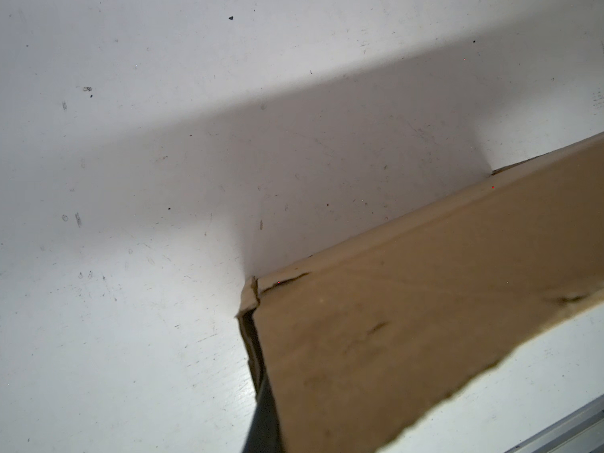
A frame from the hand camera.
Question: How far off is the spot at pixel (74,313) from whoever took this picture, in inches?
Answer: Looks like 9 in.

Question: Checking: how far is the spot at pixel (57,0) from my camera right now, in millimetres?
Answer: The spot at pixel (57,0) sits about 221 mm away.

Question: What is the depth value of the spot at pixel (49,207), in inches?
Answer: 8 in from the camera.

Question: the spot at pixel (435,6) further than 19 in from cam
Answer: No

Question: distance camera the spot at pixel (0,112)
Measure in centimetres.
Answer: 21 cm, roughly.

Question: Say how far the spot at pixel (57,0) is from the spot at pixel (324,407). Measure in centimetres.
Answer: Somewhere around 36 cm.

